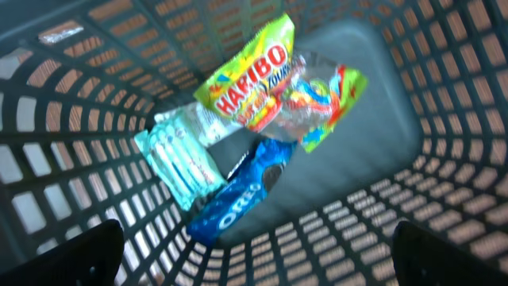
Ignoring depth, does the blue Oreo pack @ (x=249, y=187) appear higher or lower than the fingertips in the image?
higher
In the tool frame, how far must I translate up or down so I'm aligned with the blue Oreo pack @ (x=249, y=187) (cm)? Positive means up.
-13.2
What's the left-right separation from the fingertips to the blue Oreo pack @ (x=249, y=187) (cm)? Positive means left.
+0.7
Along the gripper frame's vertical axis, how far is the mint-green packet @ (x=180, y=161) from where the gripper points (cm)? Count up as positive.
-9.5
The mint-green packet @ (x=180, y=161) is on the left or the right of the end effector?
left
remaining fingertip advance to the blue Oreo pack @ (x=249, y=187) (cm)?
21.5
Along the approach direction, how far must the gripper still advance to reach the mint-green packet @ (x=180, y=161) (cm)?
21.8
